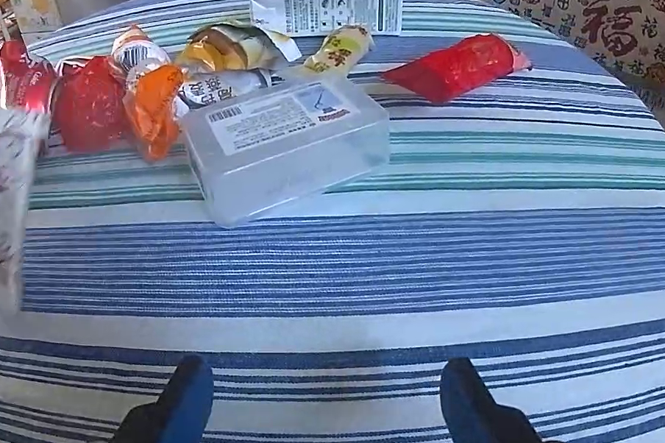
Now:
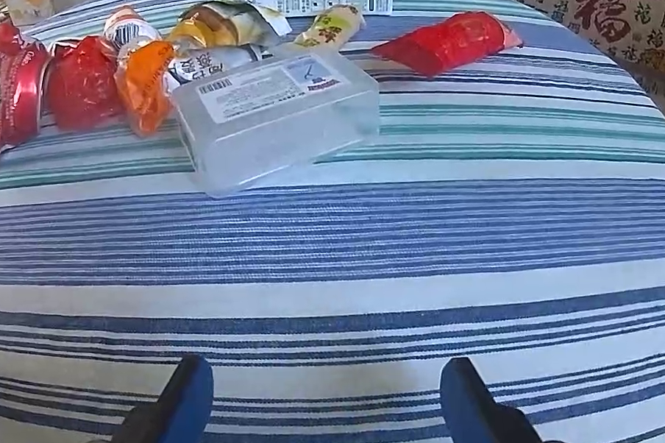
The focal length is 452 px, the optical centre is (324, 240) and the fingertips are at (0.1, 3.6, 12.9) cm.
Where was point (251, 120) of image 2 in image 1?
[261, 152]
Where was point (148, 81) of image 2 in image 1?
[158, 107]
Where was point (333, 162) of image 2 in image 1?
[343, 193]
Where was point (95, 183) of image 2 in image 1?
[105, 209]
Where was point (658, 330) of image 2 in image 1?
[661, 363]
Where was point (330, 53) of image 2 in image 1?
[340, 78]
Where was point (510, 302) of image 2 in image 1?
[516, 337]
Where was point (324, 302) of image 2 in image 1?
[333, 337]
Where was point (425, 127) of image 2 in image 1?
[435, 156]
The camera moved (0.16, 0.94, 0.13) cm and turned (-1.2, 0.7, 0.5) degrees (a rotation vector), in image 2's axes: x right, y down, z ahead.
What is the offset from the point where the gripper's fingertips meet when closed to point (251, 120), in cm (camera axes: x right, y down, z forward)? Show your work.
In image 1: (261, 152)
Lens distortion: too large to triangulate
Depth: about 17.8 cm
Right of the camera: about -3.0 cm
Down from the camera: about -4.9 cm
From the fingertips = (right, down, depth) - fingertips = (-3.0, -4.9, 17.8) - (0.1, 3.6, 12.9) = (-3.1, -8.5, 4.9) cm
Between the fingers? no
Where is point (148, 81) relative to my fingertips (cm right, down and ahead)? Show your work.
In image 1: (158, 107)
Lens distortion: too large to triangulate
Depth: about 19.9 cm
Right of the camera: about -8.6 cm
Down from the camera: about -7.8 cm
From the fingertips = (right, down, depth) - fingertips = (-8.6, -7.8, 19.9) - (0.1, 3.6, 12.9) = (-8.7, -11.4, 7.0) cm
Between the fingers? no
